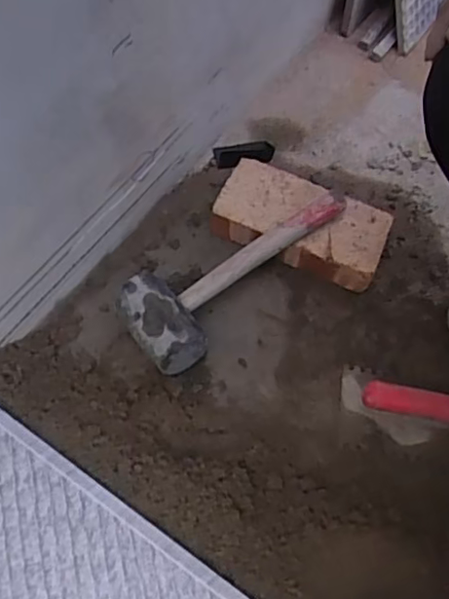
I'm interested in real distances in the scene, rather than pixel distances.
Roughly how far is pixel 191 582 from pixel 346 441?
25.3 cm

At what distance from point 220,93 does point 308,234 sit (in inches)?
9.69

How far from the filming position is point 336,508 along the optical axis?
68.8 cm

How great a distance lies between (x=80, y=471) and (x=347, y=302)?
407 millimetres

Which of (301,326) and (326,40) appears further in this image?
(326,40)

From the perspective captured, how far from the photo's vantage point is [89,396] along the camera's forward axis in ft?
2.372

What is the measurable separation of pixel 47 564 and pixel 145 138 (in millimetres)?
479

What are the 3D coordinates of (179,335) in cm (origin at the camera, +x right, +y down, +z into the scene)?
(-5.1, 4.0, 69.0)

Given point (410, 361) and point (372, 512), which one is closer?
point (372, 512)

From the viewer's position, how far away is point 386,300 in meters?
0.828

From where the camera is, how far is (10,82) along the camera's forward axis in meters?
0.469

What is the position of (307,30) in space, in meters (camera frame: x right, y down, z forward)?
(0.143, -0.465, 0.985)

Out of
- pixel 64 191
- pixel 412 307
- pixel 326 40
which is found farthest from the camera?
pixel 326 40

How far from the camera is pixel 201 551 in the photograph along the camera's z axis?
61.8 cm

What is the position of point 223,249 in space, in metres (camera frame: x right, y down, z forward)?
(-0.001, -0.073, 0.856)

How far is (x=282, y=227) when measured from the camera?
770 millimetres

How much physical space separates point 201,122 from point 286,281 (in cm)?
26.1

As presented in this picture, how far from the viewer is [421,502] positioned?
71.5 cm

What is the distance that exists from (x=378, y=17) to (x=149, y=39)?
0.651 m

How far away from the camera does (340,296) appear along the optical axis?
0.827 metres

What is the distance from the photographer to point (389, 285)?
837 millimetres

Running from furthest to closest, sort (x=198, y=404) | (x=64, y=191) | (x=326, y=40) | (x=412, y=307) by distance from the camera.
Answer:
(x=326, y=40)
(x=412, y=307)
(x=198, y=404)
(x=64, y=191)

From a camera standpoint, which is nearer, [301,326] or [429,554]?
[429,554]
